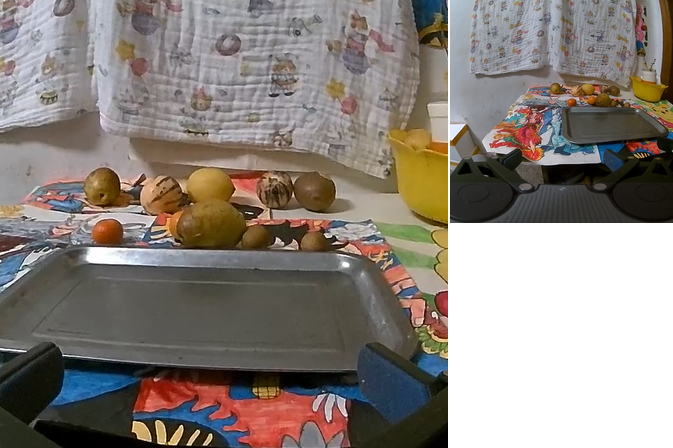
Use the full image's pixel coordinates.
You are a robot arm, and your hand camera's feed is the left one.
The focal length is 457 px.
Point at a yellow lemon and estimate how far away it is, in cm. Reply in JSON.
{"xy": [210, 184], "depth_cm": 59.2}
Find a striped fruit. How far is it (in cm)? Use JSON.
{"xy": [161, 195], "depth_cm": 56.3}
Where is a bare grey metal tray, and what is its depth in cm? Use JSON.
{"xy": [199, 305], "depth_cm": 36.0}
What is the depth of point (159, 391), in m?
0.249
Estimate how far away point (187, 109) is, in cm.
64.1
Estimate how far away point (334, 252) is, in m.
0.416
